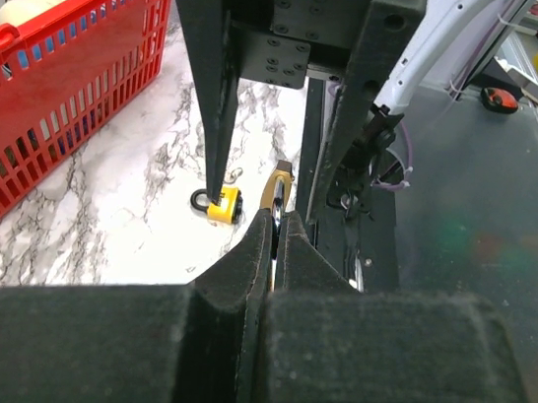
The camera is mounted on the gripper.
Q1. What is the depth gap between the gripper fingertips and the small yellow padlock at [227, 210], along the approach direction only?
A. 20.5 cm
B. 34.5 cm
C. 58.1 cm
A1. A

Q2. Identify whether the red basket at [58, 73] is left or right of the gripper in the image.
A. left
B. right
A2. A

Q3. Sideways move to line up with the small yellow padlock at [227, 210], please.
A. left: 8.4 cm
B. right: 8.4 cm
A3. A

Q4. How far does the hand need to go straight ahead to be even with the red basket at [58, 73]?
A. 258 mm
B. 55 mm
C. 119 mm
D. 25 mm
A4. A

